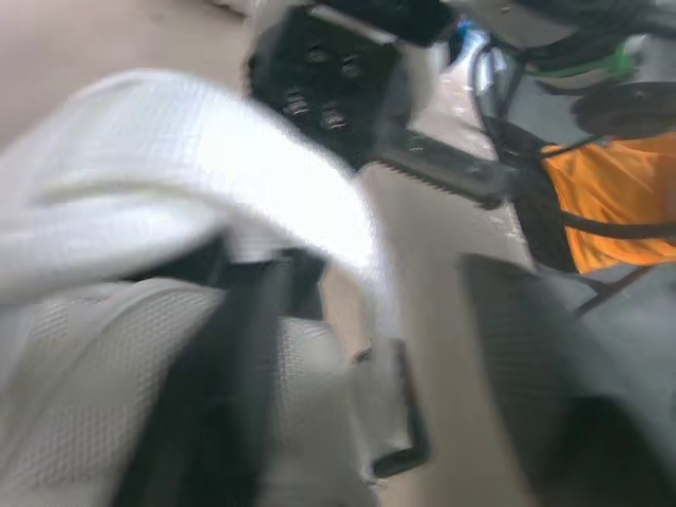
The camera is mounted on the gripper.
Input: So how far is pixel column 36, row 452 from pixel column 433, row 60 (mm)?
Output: They're about 135 mm apart.
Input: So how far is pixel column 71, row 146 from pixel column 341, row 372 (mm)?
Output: They're about 78 mm apart.
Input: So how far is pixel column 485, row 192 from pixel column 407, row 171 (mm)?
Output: They're about 25 mm apart.
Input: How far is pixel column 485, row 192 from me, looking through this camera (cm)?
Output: Roughly 12.2 cm.
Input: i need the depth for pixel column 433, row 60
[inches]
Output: About 4.8 in from the camera.
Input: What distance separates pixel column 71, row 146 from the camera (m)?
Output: Close to 0.085 m.
